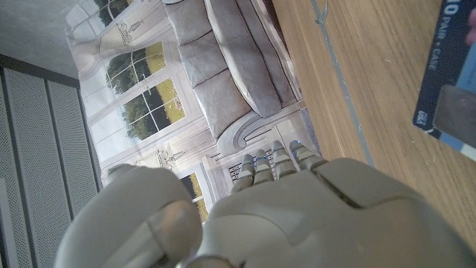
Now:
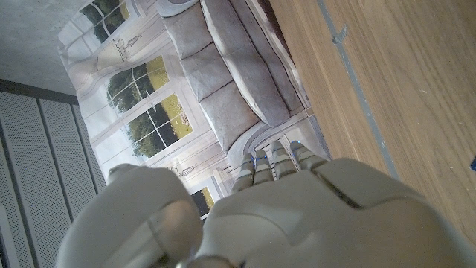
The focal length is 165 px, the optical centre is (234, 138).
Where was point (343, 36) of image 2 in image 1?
[325, 16]
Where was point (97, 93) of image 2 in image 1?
[97, 74]
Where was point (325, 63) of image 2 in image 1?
[312, 49]
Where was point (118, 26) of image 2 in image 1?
[122, 10]
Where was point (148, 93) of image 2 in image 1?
[145, 76]
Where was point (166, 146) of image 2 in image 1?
[158, 129]
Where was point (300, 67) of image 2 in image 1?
[294, 59]
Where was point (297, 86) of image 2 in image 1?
[290, 78]
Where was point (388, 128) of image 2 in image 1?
[363, 109]
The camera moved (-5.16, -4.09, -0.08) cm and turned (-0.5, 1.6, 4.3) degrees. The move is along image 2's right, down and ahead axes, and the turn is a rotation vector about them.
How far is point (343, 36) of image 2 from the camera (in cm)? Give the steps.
Match in image 1: (325, 16)
Lens distortion: small, but non-square pixels can throw off triangulation
Depth ≈ 26.5 cm
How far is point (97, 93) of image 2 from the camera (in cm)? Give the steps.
Match in image 1: (97, 74)
Lens distortion: small, but non-square pixels can throw off triangulation
Depth ≈ 68.8 cm
